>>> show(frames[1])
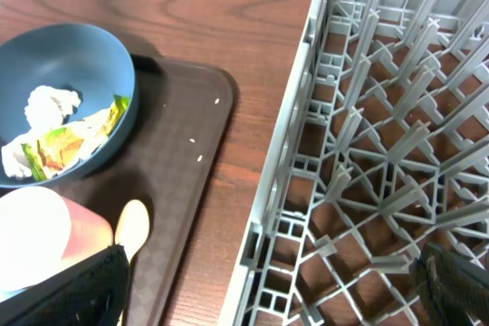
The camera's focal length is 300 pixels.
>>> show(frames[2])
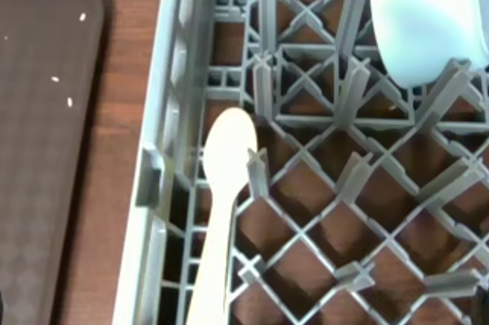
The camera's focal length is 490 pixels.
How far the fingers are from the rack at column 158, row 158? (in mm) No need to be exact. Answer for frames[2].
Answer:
167
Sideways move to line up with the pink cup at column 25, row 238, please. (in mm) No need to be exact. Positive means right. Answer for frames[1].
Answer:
-185
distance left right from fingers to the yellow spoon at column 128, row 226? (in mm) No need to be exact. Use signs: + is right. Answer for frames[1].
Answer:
-141
